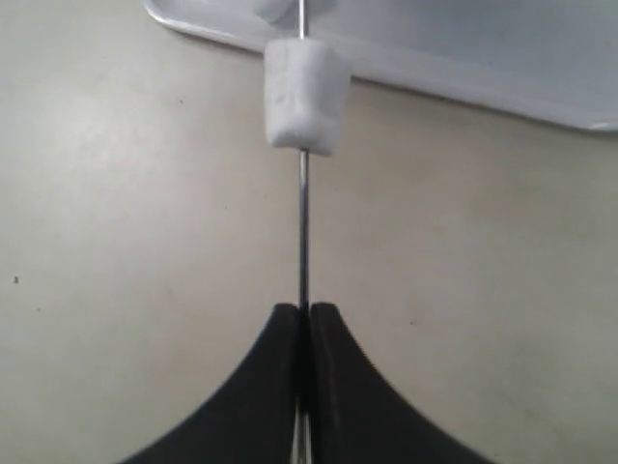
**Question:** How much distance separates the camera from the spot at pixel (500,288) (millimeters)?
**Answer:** Looks like 192 millimeters.

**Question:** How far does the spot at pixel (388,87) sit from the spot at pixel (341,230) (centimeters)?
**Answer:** Close to 6.9 centimeters.

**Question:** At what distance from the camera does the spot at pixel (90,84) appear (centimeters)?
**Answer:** Around 26.8 centimeters.

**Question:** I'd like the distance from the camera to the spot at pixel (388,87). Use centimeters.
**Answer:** It's roughly 21.8 centimeters from the lens.

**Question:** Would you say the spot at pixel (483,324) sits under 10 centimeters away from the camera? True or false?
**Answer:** False.

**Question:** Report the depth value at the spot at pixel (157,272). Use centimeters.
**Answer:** Roughly 23.9 centimeters from the viewpoint.

